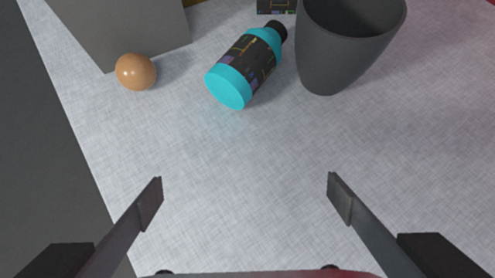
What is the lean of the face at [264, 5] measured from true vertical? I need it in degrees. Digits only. 0
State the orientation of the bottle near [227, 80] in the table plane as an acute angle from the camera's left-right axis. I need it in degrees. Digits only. 56
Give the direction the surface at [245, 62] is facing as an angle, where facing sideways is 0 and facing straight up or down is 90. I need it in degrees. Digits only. 69
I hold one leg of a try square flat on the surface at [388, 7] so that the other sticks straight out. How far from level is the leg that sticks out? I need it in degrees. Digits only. 2
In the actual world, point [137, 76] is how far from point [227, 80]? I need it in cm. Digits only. 10.3
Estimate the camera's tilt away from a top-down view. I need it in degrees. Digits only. 25
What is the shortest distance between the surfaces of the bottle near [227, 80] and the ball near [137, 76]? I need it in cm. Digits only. 6.0
